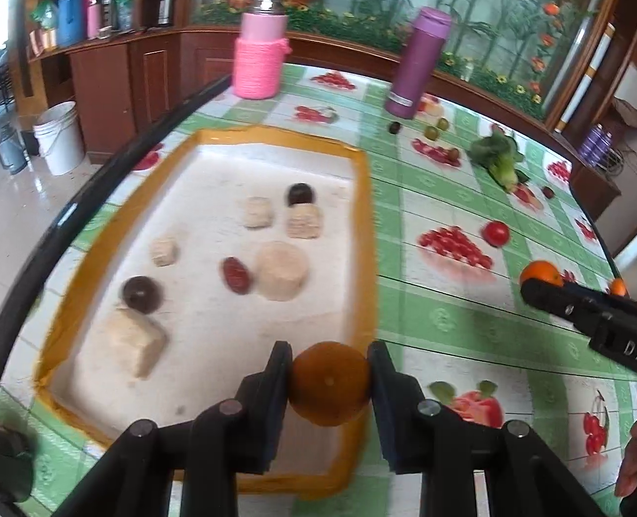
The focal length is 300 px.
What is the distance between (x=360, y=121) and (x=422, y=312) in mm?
334

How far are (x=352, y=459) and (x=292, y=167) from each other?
277 millimetres

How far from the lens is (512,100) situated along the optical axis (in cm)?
106.3

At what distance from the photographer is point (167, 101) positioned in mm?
1207

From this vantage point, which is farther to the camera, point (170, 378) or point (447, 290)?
point (447, 290)

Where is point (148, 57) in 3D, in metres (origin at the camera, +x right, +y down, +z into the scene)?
(-0.762, -0.904, 0.968)

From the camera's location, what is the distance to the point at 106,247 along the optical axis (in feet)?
0.593

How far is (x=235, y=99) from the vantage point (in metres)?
0.421

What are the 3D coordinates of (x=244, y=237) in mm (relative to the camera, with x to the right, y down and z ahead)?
(-62, -18, 246)

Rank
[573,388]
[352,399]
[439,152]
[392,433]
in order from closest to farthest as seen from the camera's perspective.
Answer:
[392,433] → [352,399] → [573,388] → [439,152]

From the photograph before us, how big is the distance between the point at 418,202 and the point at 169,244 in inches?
10.33

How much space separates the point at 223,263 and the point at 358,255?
101 mm

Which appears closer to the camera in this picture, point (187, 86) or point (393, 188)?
point (393, 188)

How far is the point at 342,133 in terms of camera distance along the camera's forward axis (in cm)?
39.8

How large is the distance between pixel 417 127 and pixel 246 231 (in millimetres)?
395

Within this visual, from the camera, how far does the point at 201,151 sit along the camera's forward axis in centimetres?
30.3

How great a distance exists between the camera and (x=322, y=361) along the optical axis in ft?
0.322

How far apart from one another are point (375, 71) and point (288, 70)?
2.309 feet

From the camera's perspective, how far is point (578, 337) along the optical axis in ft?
0.833

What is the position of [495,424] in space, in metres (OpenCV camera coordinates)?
(0.136, 0.128, 0.178)

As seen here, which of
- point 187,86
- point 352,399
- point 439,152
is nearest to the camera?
point 352,399

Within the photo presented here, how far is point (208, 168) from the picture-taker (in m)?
0.293

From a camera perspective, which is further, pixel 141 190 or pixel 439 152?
pixel 439 152
